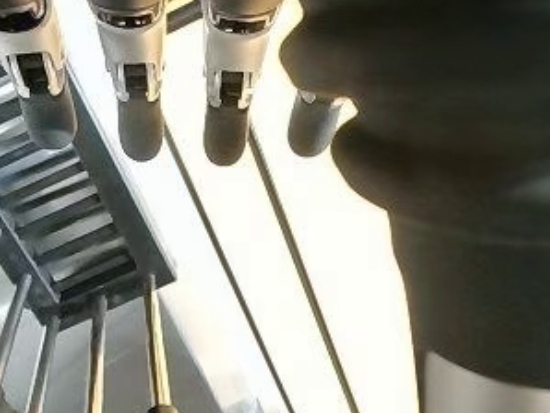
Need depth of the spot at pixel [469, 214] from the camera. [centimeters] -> About 5.8cm
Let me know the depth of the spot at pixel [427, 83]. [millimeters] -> About 56mm
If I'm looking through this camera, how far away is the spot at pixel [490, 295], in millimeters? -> About 61mm
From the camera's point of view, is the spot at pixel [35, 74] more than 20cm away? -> Nope
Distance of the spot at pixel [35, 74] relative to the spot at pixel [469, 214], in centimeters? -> About 11.4cm
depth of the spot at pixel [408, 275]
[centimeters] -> About 6.7cm
